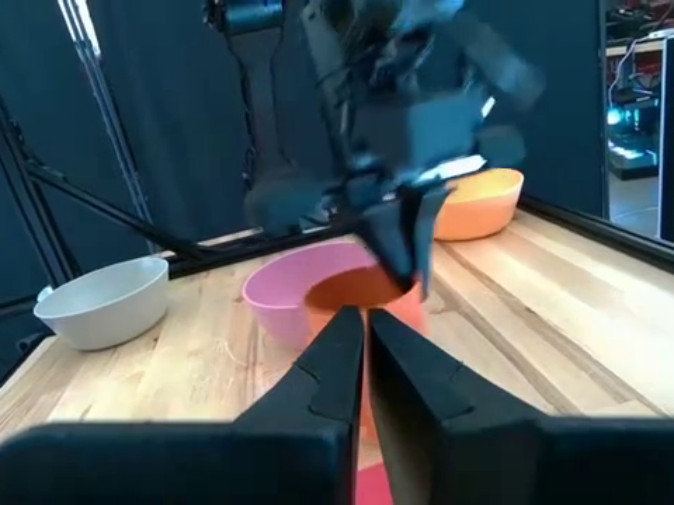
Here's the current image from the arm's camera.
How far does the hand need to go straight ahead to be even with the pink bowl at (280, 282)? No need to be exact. 15 in.
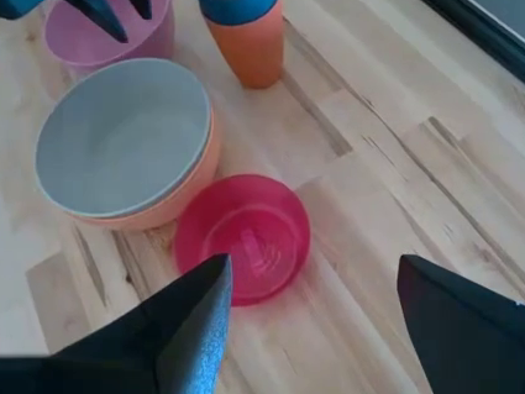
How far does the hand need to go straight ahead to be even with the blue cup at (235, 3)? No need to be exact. 11 in.
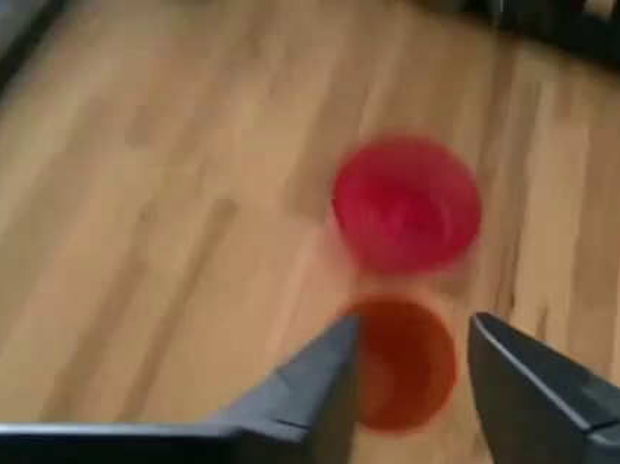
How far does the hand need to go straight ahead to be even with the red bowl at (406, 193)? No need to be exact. 12 in.
